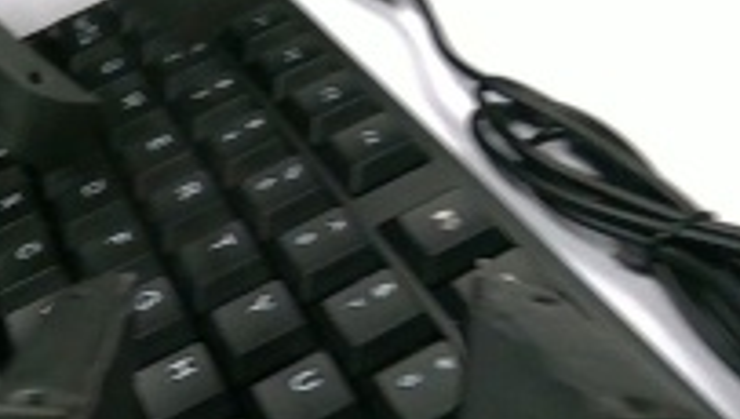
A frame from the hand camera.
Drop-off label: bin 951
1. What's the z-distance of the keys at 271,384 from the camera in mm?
139
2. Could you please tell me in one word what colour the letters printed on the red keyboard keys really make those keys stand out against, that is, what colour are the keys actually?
Black
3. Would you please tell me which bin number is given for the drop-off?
The drop-off is bin 951.
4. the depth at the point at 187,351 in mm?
144
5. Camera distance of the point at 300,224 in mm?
170
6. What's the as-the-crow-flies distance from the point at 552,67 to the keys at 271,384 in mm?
126
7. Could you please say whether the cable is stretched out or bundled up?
Most of the cable is bundled up in loops.
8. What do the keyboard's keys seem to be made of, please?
The keys seem to be made of plastic.
